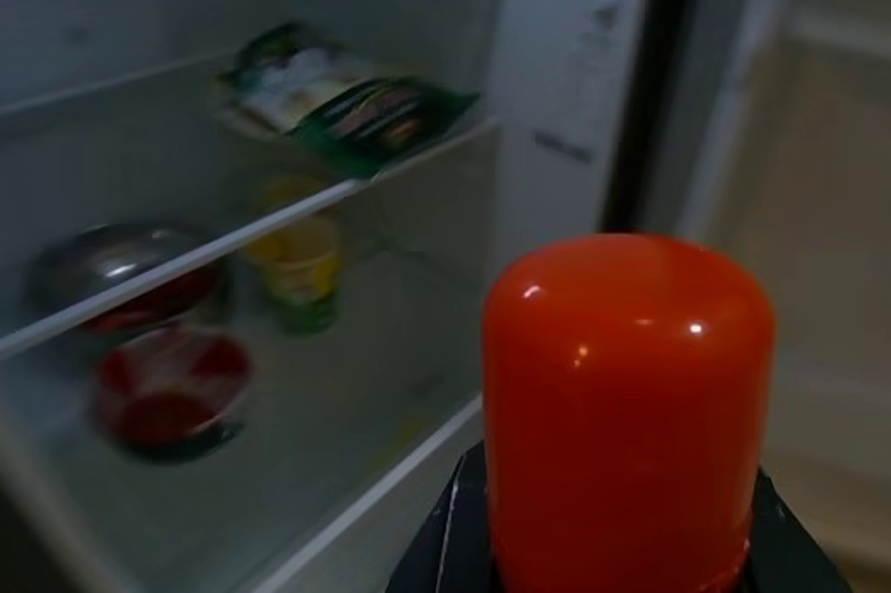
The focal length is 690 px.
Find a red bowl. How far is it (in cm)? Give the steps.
Location: (168, 388)
Opposite edges: (98, 380), (243, 401)
Apparent size = sqrt((243 - 98)**2 + (401 - 380)**2) = 147 px
Actual size ~ 12.6 cm
Distance = focal length * actual size / apparent size = 690 * 12.6 / 147 = 59.1 cm
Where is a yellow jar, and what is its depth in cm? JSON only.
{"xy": [303, 265], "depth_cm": 68.0}
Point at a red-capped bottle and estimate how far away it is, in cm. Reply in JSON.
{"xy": [626, 421], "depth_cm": 5.9}
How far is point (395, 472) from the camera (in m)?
0.628
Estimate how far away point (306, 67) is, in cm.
61.3
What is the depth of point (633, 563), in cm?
6.2
